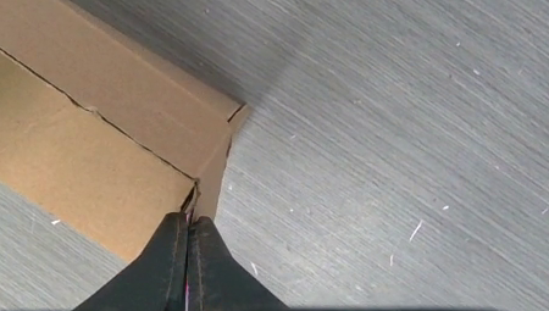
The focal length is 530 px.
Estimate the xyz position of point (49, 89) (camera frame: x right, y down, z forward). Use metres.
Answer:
(-0.081, -0.024, 0.181)

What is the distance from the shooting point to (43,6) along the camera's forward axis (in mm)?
182

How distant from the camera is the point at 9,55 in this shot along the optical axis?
17.8cm

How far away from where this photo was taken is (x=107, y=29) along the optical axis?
0.348 meters

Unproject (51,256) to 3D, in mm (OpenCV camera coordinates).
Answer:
(-168, 77, 378)

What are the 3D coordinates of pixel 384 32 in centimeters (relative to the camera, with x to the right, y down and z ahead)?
(7.0, -8.0, 35.8)

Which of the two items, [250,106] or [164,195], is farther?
[250,106]

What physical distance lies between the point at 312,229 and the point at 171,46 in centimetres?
16.1

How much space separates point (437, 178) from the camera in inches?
14.71

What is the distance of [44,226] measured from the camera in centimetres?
37.5

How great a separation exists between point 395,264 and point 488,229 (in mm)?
65

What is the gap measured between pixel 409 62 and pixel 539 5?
8.5cm

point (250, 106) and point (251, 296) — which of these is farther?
point (250, 106)

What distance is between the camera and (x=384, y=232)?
0.379 meters

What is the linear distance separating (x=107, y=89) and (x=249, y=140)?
19.0 centimetres

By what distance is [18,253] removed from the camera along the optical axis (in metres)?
0.378

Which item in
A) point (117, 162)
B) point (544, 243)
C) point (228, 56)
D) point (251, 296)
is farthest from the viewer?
point (544, 243)

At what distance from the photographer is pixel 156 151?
183mm

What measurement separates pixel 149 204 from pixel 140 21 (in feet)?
0.666

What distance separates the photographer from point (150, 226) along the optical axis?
0.622 ft

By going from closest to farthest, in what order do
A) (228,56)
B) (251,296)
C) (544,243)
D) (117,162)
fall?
(251,296), (117,162), (228,56), (544,243)

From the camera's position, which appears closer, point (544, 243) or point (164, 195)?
point (164, 195)

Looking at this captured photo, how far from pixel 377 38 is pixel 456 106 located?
0.226ft
